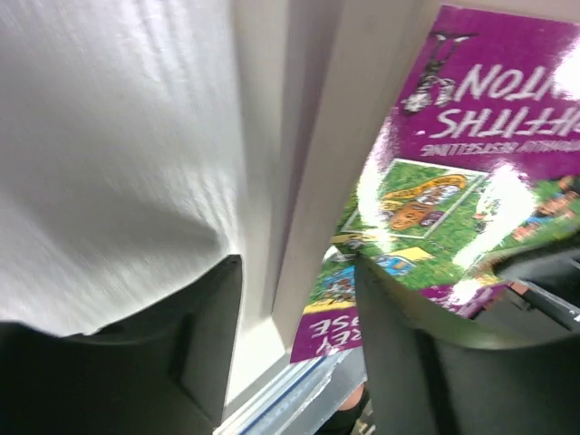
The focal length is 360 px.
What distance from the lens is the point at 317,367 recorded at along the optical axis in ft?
1.32

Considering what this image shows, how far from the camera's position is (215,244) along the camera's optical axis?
0.14 m

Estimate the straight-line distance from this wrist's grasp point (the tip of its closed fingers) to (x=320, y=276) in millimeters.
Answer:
13

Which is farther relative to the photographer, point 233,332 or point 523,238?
point 523,238

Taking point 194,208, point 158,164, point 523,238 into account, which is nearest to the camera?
point 158,164

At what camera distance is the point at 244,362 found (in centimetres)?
24.8

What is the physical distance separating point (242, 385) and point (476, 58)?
0.873 ft

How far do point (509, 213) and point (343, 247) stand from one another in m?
0.07

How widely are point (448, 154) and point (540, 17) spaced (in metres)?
0.04

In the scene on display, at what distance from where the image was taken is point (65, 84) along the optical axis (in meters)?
0.08

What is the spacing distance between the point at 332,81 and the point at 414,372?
96mm

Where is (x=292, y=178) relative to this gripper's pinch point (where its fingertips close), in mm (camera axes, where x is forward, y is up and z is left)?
(6, 37, 2)

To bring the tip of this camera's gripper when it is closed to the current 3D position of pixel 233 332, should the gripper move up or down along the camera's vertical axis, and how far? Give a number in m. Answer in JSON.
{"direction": "down", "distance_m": 0.021}

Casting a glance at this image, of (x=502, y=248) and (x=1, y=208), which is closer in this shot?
(x=1, y=208)

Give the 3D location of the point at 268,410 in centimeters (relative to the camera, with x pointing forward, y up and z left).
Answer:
(37.2, -20.3, 2.7)

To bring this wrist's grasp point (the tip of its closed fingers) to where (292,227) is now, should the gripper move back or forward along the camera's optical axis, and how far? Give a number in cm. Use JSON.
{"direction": "forward", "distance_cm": 2.5}

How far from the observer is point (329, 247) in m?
0.14

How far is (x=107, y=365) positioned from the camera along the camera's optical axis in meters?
0.05

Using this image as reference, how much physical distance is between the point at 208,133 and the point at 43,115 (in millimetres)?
44

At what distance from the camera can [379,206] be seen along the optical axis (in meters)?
0.13

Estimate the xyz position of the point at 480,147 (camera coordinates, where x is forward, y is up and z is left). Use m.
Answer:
(0.120, 0.024, -0.063)

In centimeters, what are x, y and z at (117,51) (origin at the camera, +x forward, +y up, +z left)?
(7.9, 3.7, 4.0)

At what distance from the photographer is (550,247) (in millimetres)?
174

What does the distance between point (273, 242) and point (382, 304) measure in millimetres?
90

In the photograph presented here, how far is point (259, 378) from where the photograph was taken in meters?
0.29

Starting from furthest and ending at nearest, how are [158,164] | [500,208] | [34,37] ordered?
[500,208]
[158,164]
[34,37]

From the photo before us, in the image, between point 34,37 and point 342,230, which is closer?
point 34,37
